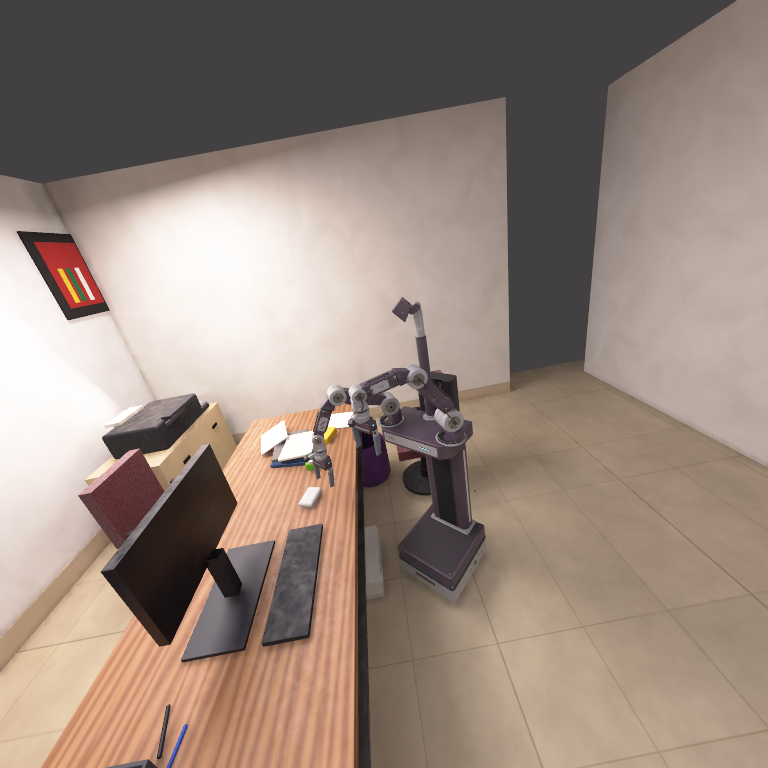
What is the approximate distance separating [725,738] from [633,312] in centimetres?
318.5

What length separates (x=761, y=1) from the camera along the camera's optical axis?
6.251ft

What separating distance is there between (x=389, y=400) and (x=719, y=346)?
2798mm

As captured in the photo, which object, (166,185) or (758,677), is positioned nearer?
(758,677)

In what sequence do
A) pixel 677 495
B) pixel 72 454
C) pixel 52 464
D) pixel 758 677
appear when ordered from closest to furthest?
pixel 758 677
pixel 677 495
pixel 52 464
pixel 72 454

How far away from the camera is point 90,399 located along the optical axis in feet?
9.512

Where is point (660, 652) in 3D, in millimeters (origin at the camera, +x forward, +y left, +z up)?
(1496, -1313, -1275)

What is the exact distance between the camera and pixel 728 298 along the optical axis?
237.8 centimetres

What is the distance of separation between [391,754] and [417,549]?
2.751ft

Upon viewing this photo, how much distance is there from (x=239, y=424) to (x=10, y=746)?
267.0cm

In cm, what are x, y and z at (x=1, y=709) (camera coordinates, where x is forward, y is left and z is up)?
(175.5, 213.0, -181.3)

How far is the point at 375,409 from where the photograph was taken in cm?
397.7

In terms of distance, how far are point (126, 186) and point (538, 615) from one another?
459.1cm

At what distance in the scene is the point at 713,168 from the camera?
2.314 meters

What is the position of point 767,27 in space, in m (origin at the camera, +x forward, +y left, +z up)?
(1.901, -2.313, 2.150)

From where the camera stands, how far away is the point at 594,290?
12.289 ft

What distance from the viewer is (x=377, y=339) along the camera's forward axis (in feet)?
11.907

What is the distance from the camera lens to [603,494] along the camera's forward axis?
2.368m

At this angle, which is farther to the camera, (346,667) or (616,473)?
(616,473)

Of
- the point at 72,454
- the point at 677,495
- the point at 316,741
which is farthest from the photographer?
the point at 72,454

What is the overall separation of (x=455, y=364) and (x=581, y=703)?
294.1 cm

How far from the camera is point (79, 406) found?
2783 millimetres
